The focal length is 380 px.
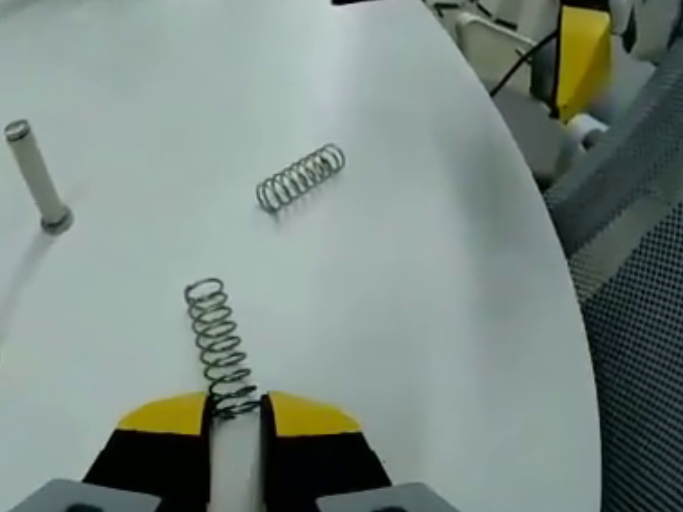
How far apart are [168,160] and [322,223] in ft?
0.30

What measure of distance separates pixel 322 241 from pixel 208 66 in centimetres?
19.4

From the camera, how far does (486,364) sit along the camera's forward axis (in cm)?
15.2

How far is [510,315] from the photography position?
170 millimetres

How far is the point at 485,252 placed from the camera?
192 mm

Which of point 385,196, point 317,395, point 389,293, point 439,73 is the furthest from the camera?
point 439,73

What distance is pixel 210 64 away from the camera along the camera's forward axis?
0.875 ft

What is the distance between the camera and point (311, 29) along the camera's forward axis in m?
0.35

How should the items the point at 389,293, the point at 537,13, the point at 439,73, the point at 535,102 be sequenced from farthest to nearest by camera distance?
the point at 537,13, the point at 535,102, the point at 439,73, the point at 389,293

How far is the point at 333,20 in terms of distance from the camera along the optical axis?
383 millimetres

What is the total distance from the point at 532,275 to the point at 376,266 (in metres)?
0.09

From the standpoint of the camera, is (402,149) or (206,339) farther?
(402,149)

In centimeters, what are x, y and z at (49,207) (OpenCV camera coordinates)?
(-12.9, -2.0, 13.4)

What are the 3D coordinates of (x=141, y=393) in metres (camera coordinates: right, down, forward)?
(-0.067, 0.050, 0.115)

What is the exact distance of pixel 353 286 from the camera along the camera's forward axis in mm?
163

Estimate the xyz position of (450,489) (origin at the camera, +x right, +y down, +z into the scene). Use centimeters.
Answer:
(4.5, 8.4, 11.8)

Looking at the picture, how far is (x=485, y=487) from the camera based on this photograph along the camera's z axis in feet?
0.39

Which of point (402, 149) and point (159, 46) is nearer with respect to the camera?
point (402, 149)

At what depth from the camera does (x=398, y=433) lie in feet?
0.42

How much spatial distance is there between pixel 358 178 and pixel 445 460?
146mm

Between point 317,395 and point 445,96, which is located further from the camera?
point 445,96

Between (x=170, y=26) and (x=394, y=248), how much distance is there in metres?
0.33

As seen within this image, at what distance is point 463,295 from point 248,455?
11.4 cm
